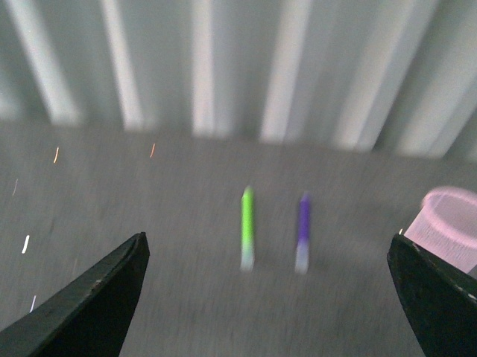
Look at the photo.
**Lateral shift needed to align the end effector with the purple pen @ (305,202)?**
Right by 10.1 cm.

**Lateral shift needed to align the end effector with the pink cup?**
Right by 22.0 cm.

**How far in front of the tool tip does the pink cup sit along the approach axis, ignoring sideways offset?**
18.2 cm.

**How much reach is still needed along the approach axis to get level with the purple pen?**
32.4 cm.

